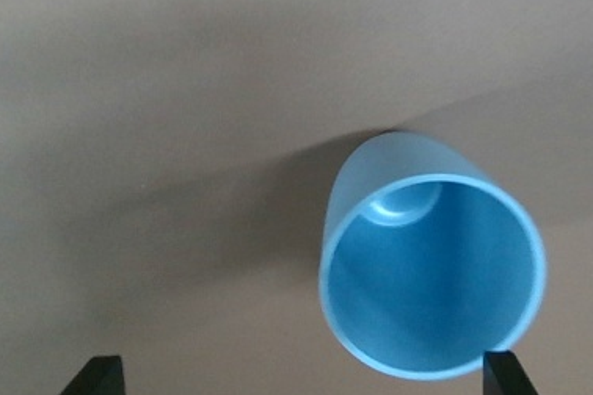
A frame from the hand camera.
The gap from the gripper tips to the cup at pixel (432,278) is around twelve centimetres.
